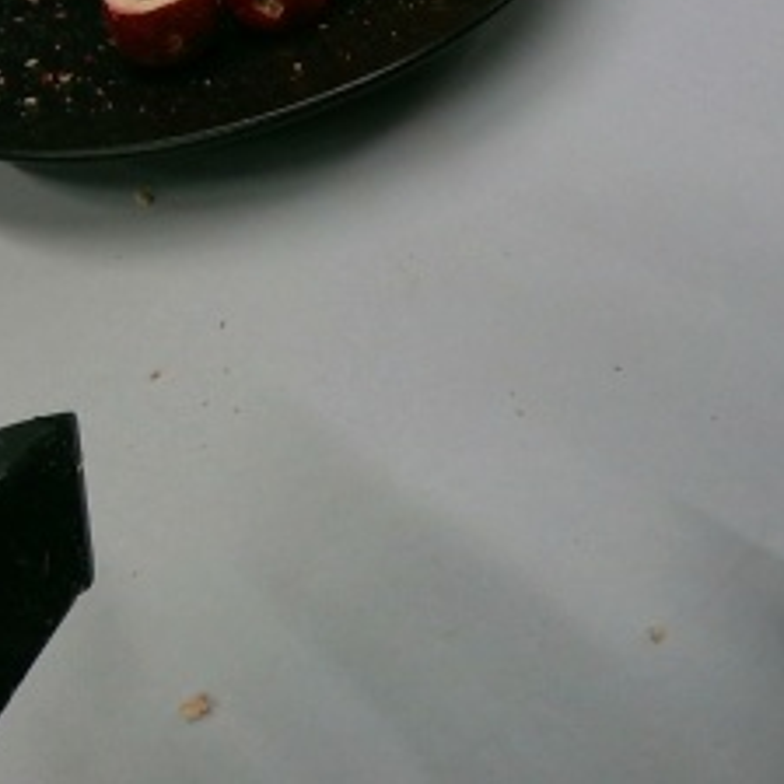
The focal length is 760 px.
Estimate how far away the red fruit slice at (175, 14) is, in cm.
18.8
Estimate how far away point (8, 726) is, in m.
0.117
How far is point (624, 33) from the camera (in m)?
0.188
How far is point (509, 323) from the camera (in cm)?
14.4
